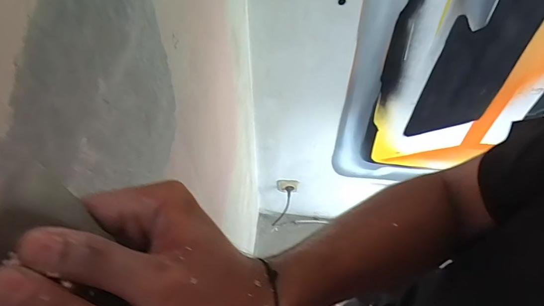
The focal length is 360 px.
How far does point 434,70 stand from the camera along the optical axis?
2.980ft

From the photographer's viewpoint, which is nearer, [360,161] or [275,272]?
[275,272]

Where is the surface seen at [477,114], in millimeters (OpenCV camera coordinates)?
(590, -112, 1036)

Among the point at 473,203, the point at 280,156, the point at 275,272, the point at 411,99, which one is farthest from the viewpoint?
the point at 280,156

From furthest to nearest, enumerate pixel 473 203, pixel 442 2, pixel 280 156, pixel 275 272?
1. pixel 280 156
2. pixel 442 2
3. pixel 473 203
4. pixel 275 272

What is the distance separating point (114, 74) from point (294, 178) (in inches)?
45.31

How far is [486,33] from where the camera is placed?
82.1 cm

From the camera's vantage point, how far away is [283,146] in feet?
3.92

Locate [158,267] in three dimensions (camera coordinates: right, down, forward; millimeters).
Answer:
(-54, 55, 173)

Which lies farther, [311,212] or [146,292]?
[311,212]

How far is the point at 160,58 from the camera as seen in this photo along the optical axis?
1.064 ft

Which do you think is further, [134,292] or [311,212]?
[311,212]

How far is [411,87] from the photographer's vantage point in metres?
0.96

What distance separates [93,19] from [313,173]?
1.17 meters

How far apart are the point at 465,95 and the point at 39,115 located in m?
1.03

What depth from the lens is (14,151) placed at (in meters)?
0.16

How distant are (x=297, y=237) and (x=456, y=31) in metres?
1.06

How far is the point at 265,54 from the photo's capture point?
2.867ft

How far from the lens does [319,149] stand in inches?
48.01

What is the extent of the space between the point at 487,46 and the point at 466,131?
31.7cm

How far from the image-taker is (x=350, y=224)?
28.2 centimetres

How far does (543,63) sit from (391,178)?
0.59 metres

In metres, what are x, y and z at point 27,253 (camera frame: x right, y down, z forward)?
(-0.107, 0.044, 0.157)
